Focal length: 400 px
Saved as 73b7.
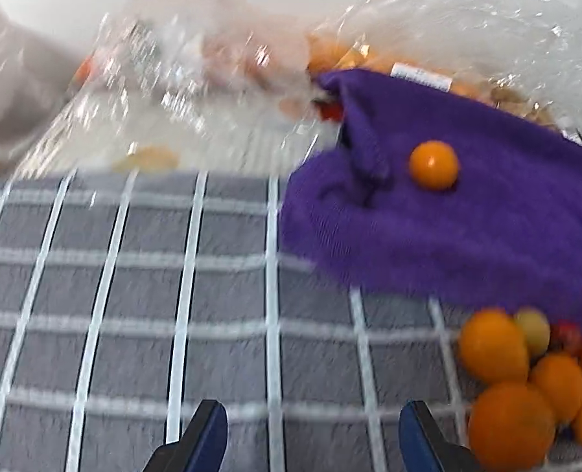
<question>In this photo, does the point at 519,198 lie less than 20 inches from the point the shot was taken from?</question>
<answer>yes</answer>
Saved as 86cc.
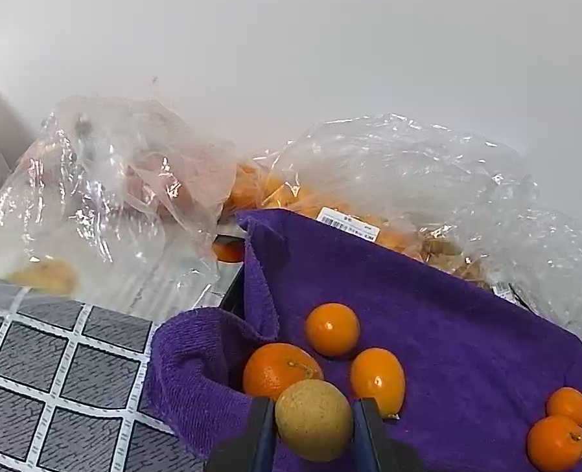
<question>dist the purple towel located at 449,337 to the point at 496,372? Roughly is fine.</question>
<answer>about 2 inches</answer>
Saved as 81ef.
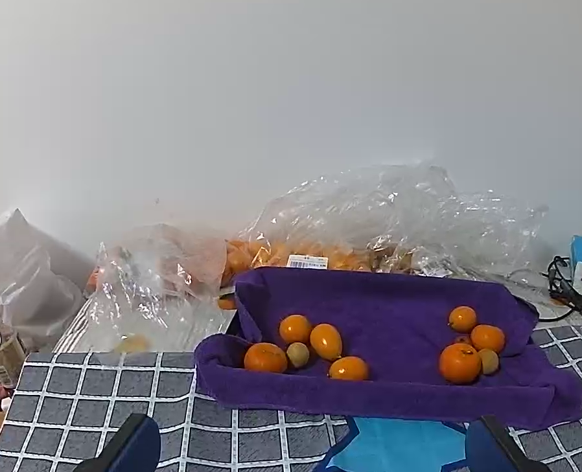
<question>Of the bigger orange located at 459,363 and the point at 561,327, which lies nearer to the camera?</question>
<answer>the bigger orange located at 459,363</answer>
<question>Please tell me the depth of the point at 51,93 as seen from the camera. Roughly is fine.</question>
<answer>about 22 inches</answer>
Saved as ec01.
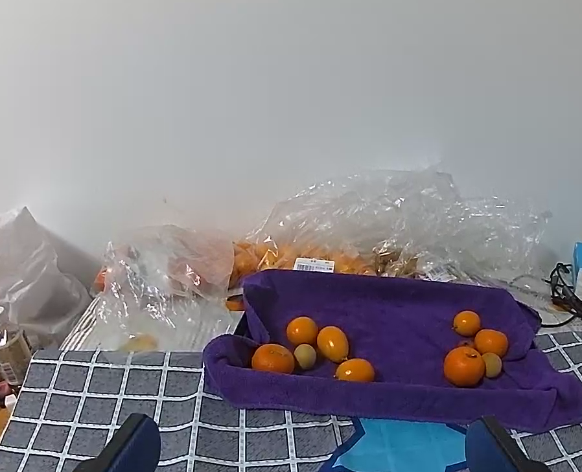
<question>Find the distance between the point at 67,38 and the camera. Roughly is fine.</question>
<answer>about 21 inches</answer>
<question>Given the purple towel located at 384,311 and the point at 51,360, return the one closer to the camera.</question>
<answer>the point at 51,360</answer>
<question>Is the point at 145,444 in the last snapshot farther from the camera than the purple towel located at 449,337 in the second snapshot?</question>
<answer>no</answer>
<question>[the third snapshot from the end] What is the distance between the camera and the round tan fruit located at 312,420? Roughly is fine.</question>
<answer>about 4 inches</answer>
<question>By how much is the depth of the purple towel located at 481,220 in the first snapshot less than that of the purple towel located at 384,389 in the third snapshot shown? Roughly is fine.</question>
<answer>3 inches</answer>
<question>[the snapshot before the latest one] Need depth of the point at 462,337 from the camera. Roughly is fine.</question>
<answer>about 16 inches</answer>
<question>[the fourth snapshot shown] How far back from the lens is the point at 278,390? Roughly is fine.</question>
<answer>about 13 inches</answer>
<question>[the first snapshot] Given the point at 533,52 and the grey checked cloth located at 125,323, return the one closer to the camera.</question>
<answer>the grey checked cloth located at 125,323</answer>
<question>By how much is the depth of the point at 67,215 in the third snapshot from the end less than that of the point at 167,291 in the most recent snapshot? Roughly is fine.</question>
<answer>9 inches</answer>
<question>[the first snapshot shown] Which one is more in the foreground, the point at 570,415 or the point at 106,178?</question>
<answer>the point at 570,415</answer>
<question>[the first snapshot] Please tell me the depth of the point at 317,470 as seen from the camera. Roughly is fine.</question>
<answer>about 5 inches</answer>
